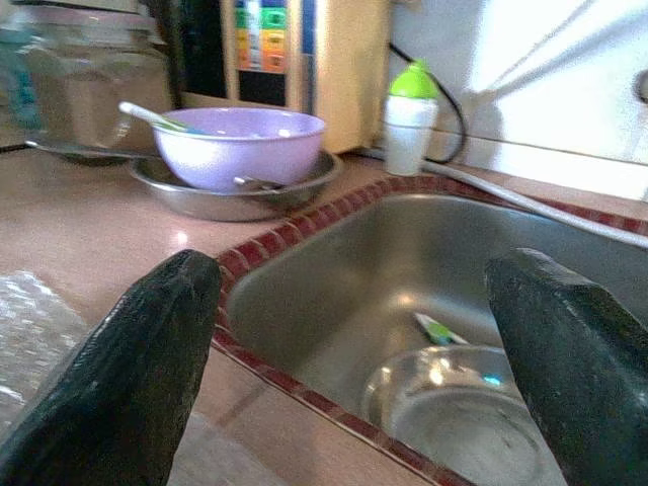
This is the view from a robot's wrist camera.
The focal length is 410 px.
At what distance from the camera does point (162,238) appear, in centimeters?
28.2 centimeters
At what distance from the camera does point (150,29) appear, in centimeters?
42.4 centimeters
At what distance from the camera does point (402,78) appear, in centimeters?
41.0 centimeters
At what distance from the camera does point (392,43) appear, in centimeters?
49.8 centimeters
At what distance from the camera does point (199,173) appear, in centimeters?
30.7 centimeters
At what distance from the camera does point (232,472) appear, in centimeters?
13.7 centimeters
